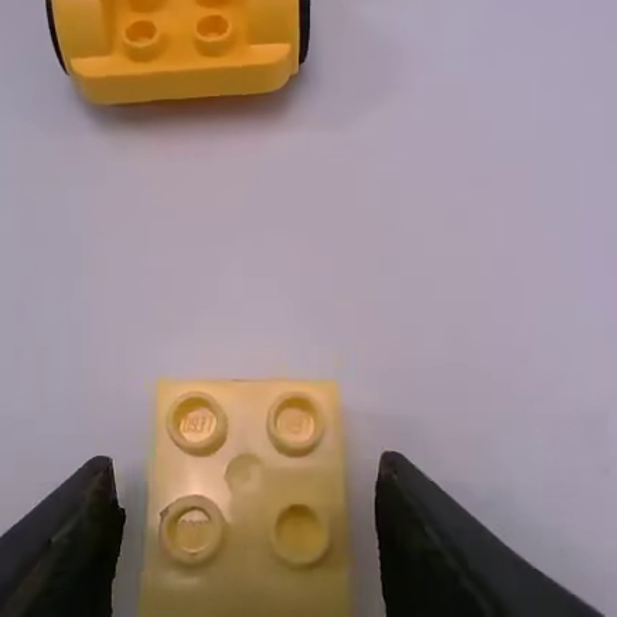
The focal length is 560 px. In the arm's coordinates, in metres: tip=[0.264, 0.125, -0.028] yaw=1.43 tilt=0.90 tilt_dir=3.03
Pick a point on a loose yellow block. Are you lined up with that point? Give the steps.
Loose yellow block: at (246, 503)
Spot straight below the gripper: (247, 487)
Offset right in the image ≈ -0.001 m
Offset up in the image ≈ -0.003 m
Image right, in the arm's axes = (cos(yaw), sin(yaw)) = (cos(1.43), sin(1.43)) = (0.140, 0.990)
Image up, in the arm's axes = (-sin(yaw), cos(yaw)) = (-0.990, 0.140)
Move = offset right × image right + offset up × image up = -0.001 × (0.140, 0.990) + (-0.003) × (-0.990, 0.140) = (0.003, -0.001) m
New position = tip + move = (0.264, 0.125) + (0.003, -0.001) = (0.267, 0.124) m
Length of the move = √(0.003² + (-0.001)²) = 0.003 m
Lined up (within 0.02 m)? 0.003 < 0.02, so yes
